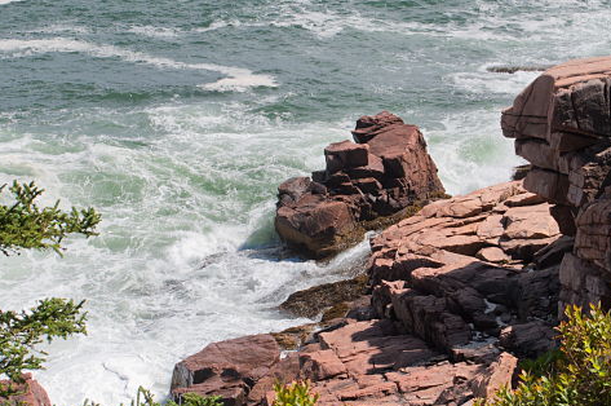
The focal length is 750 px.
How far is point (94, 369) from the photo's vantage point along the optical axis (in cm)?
1650

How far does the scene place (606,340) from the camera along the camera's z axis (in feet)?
22.3

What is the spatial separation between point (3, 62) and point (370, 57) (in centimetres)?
1872

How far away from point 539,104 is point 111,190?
15185 millimetres

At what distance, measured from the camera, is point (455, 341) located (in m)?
14.0

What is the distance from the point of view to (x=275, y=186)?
25489 mm

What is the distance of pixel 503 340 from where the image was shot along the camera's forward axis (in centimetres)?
1330

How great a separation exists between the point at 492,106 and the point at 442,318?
62.3 ft

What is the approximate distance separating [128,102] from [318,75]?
9.36 metres

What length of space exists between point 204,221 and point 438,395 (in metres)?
13.3

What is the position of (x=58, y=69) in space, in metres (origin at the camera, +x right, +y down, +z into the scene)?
(-12.18, -6.62, 37.55)

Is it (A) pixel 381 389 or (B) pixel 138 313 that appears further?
(B) pixel 138 313

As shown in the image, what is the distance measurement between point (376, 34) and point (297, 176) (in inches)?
831

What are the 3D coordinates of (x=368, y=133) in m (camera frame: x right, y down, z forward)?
(2.13, -2.31, 25.03)

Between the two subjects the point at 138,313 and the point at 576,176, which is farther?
the point at 138,313

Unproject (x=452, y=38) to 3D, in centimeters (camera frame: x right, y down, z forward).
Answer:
(859, -958, 4348)

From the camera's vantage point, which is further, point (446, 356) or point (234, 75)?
point (234, 75)

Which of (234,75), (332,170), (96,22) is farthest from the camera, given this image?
(96,22)

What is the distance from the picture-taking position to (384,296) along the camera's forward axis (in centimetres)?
1662

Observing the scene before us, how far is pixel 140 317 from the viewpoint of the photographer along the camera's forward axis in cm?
1876

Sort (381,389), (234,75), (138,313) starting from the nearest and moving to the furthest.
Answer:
(381,389)
(138,313)
(234,75)

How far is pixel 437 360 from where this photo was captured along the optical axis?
45.4 ft

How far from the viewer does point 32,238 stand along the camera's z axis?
774cm
